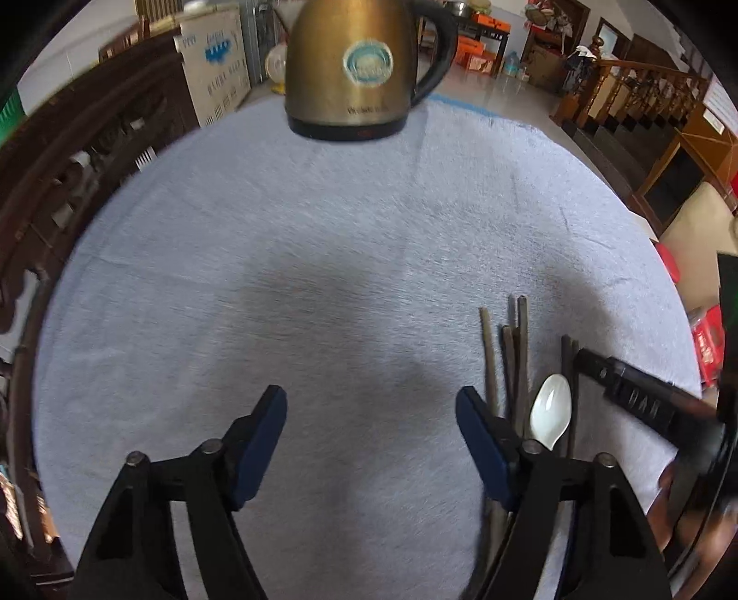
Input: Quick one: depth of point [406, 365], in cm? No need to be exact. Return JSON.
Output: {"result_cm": 16}
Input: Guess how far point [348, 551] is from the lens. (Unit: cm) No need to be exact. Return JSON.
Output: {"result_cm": 11}
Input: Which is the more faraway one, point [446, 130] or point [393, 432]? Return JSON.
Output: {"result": "point [446, 130]"}
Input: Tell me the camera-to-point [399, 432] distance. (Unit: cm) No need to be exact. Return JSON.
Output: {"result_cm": 14}
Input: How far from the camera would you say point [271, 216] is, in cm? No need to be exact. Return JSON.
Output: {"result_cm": 20}
